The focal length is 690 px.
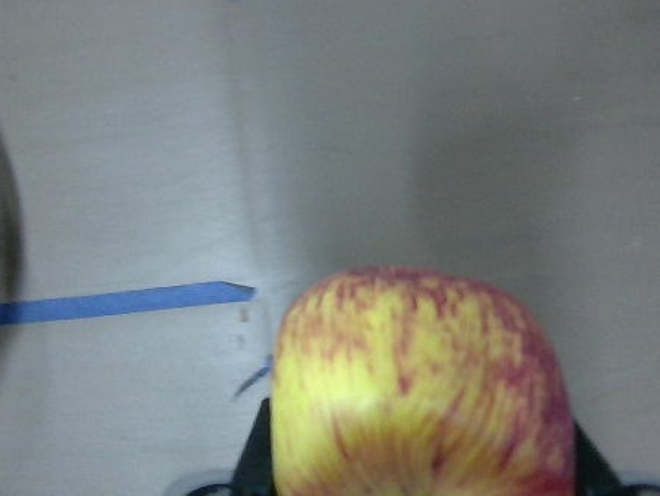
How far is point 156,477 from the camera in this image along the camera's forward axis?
1.035ft

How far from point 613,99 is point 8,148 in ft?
0.787

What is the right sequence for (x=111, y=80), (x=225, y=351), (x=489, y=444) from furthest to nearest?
(x=225, y=351) > (x=111, y=80) > (x=489, y=444)

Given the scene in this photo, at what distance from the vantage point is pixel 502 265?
0.274 meters

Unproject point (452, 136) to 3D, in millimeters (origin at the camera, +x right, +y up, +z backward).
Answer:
(47, 43, -263)

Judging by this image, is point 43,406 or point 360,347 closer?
point 360,347

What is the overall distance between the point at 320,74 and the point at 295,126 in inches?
0.88

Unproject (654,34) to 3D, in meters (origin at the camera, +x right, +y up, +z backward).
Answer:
(0.119, 0.078, -0.244)

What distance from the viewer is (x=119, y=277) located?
0.294 metres

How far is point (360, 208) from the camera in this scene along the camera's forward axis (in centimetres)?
27.4

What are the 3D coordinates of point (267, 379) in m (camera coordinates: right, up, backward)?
(-0.026, -0.056, -0.297)

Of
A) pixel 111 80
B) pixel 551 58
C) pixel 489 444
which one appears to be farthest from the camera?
pixel 111 80

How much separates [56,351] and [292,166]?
0.434ft

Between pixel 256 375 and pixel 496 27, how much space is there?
0.170 metres

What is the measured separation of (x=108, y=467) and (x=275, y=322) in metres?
0.104

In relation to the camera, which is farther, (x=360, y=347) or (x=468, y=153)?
(x=468, y=153)

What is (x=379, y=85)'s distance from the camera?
0.261 meters

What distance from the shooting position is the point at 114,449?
12.38 inches

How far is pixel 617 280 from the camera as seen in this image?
10.62 inches

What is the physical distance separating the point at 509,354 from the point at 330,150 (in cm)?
16.4

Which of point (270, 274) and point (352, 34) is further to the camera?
point (270, 274)

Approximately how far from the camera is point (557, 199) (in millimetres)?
264

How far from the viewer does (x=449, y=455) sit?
0.369 feet
